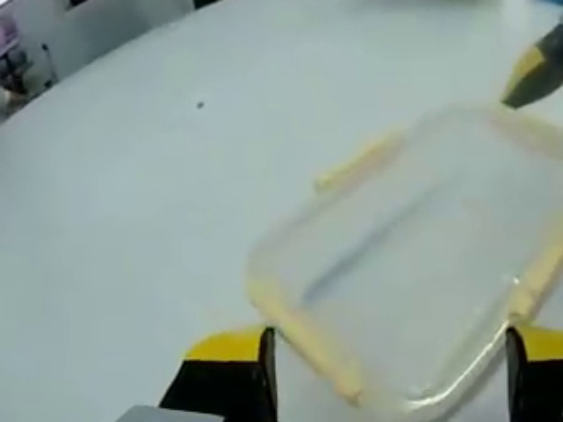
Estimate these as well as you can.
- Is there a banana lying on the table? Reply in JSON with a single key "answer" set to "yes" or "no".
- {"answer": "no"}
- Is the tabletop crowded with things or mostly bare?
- The tabletop is mostly bare.
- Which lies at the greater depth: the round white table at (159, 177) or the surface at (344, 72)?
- The surface at (344, 72)
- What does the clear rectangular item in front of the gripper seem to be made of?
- It seems to be made of see-through plastic.
